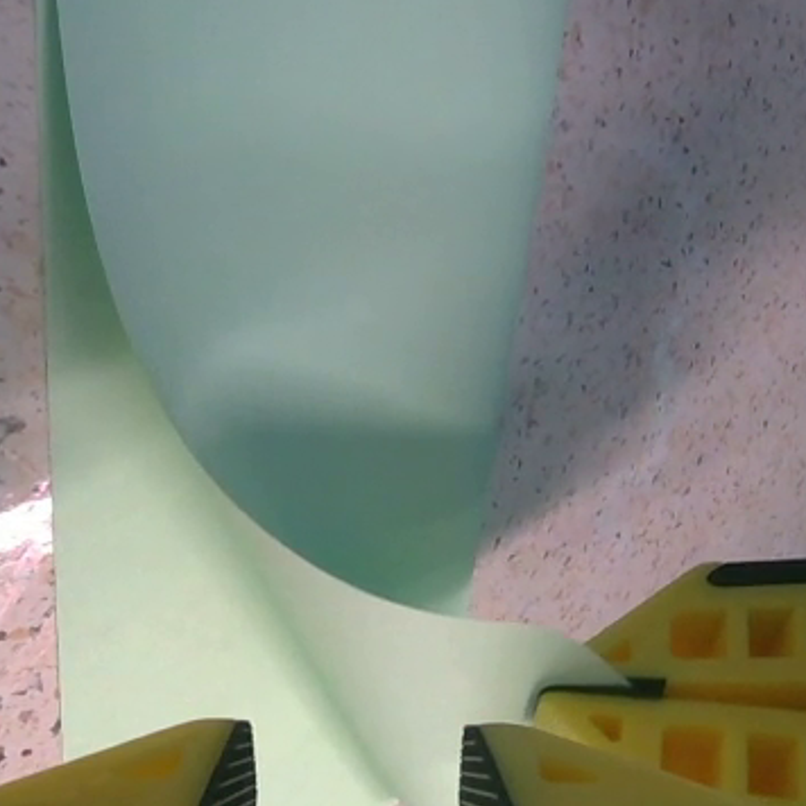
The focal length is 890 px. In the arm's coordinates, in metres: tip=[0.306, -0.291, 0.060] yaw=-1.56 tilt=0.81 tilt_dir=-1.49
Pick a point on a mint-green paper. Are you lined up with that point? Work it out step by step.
Mint-green paper: pixel (297, 89)
Where the gripper would land if it went straight down: (104, 577)
Offset right in the picture ~ 0.038 m
Offset up in the picture ~ 0.064 m
Picture right, in the arm's axes = (cos(yaw), sin(yaw)) = (cos(-1.56), sin(-1.56)) = (0.011, -1.000)
Picture up, in the arm's axes = (-sin(yaw), cos(yaw)) = (1.000, 0.011)
Move = offset right * picture right + offset up * picture up = 0.038 * (0.011, -1.000) + 0.064 * (1.000, 0.011) = (0.064, -0.037) m
New position = tip + move = (0.306, -0.291) + (0.064, -0.037) = (0.370, -0.328) m
Length of the move = sqrt(0.064**2 + (-0.037)**2) = 0.074 m
Lined up (within 0.02 m)? 0.074 >= 0.02, so no
